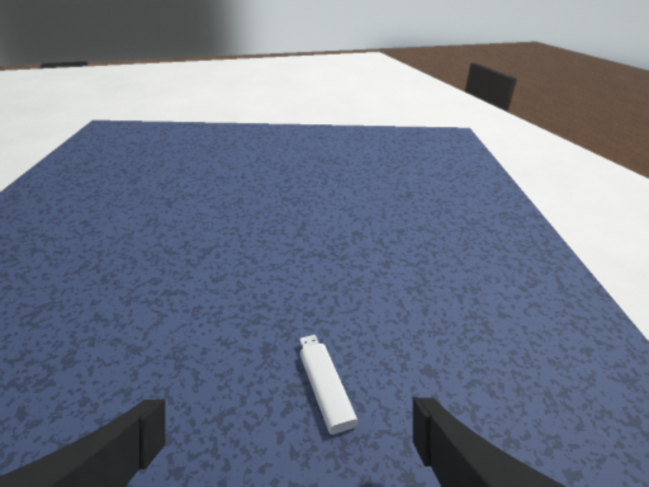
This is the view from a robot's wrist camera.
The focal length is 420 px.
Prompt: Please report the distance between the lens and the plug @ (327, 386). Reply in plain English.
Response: About 165 millimeters from the camera.

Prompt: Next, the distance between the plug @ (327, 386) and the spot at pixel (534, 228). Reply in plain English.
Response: I'd say 186 millimeters.

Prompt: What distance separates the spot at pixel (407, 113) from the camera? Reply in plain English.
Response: About 461 millimeters.

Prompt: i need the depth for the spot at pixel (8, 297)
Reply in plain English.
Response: Around 210 millimeters.

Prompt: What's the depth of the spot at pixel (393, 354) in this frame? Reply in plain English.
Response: 186 millimeters.

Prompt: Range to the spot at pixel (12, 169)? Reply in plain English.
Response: The spot at pixel (12, 169) sits about 326 millimeters away.

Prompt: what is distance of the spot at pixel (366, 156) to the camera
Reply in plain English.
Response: About 361 millimeters.

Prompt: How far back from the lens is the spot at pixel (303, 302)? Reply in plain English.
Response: The depth is 212 millimeters.

